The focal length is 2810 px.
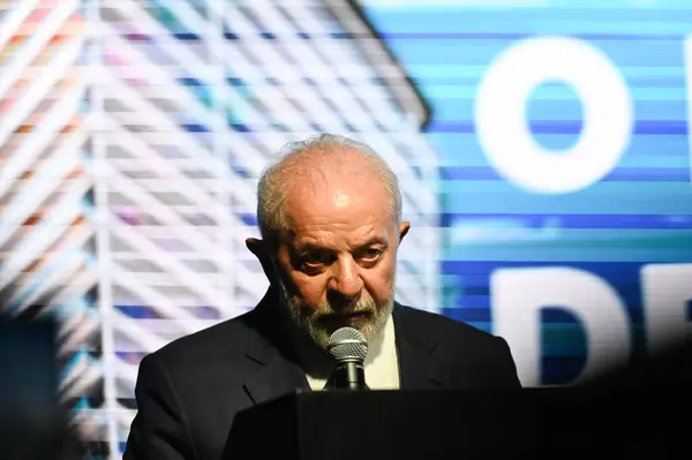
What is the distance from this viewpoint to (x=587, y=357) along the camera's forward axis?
851 centimetres

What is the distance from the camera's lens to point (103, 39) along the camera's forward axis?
848cm

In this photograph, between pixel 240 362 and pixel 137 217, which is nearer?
pixel 240 362

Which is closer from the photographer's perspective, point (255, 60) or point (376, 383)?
point (376, 383)

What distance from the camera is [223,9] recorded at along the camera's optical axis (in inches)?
337

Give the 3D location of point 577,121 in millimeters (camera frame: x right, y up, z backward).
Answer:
(711, 333, -8648)

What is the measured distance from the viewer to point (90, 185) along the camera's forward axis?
330 inches

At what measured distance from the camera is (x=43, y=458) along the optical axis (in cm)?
817

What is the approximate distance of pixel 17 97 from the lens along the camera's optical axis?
8453 mm

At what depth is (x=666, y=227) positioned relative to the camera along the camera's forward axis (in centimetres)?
870

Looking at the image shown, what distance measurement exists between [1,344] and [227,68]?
107 centimetres

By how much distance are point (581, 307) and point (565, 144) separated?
19.6 inches

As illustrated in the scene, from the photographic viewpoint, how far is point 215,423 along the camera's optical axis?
5645mm

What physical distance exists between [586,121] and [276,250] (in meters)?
2.91

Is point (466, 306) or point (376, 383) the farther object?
point (466, 306)

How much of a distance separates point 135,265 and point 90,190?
0.26 metres

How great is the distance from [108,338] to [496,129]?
133 cm

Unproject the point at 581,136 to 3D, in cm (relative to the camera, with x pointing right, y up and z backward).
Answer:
(72, 29, -862)

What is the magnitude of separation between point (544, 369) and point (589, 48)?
100 cm

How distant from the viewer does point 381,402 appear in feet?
14.2

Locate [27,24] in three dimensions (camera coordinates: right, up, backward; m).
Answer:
(-0.96, 0.62, -8.45)
